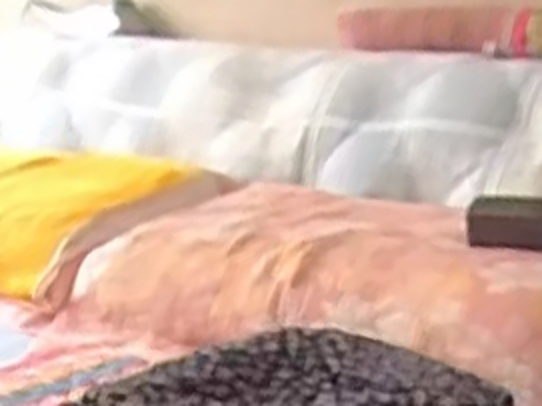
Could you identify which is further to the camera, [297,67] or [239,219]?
[297,67]

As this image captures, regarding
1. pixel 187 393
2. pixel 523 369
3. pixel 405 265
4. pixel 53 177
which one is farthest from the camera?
pixel 53 177

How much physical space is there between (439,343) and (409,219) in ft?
0.79

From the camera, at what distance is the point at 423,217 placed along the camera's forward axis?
4.441 ft

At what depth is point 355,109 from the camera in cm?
161.6

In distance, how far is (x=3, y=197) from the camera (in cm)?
165.6

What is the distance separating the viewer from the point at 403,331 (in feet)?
3.81

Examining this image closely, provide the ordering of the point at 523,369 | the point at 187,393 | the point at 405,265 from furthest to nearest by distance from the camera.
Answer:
the point at 405,265, the point at 523,369, the point at 187,393

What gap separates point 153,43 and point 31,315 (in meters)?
0.69

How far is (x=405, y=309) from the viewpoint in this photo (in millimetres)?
1177

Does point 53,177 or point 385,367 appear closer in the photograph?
point 385,367

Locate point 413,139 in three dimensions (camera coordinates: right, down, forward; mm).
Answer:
(191, -86, 1565)

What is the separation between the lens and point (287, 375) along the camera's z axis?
3.161 feet

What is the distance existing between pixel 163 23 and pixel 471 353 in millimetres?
1427

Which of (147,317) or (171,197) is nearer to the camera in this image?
(147,317)

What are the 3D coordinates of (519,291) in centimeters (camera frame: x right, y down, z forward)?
(24.8, 8.8, 115.8)

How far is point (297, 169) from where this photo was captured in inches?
68.69

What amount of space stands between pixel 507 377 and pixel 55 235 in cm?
67.5

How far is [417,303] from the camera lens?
3.816 ft

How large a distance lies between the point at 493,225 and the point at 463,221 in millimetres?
83

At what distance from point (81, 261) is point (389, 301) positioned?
439 millimetres

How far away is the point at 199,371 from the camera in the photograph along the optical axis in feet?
3.12

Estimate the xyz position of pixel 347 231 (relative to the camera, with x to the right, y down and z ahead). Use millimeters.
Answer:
(88, 32, 1354)
